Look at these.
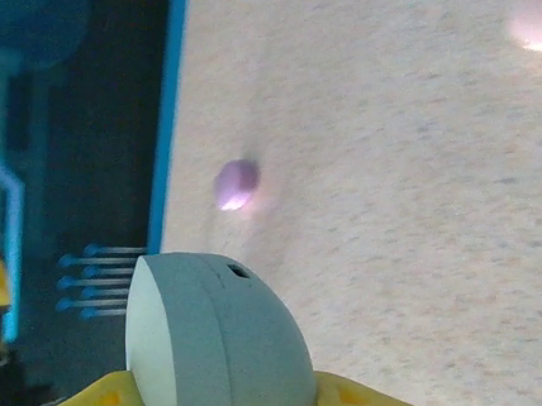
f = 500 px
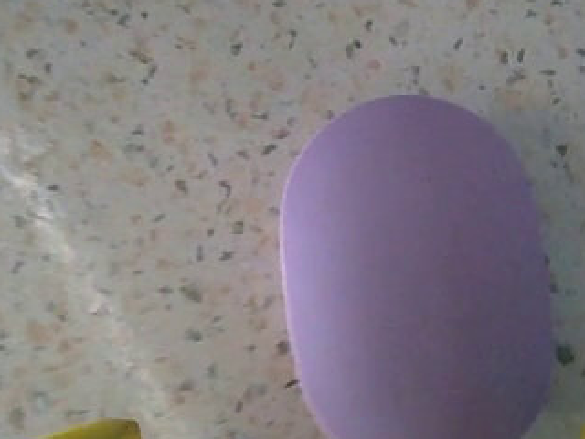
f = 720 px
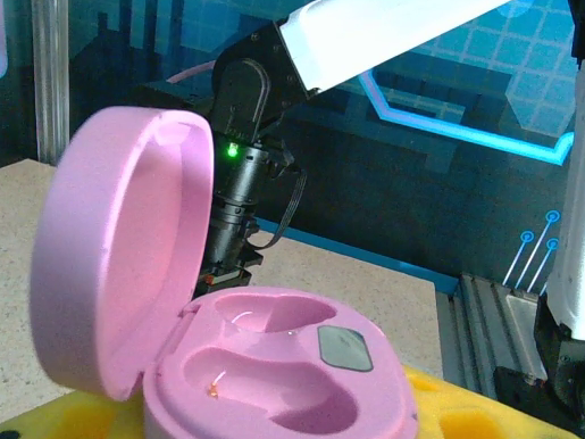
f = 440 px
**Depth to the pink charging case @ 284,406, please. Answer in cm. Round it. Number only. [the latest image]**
7

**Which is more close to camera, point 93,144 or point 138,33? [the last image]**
point 93,144

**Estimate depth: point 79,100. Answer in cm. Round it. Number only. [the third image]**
74

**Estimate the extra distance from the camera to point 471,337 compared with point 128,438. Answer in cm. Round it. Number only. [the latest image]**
50

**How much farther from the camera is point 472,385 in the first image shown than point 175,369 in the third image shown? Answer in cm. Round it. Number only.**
24

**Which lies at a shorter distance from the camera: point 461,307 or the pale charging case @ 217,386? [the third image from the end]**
pale charging case @ 217,386

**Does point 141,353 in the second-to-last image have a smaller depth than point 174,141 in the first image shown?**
Yes

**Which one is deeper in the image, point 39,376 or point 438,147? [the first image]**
point 39,376

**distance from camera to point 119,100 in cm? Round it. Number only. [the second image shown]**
14

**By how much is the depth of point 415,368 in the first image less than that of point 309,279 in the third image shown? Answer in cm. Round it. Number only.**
25

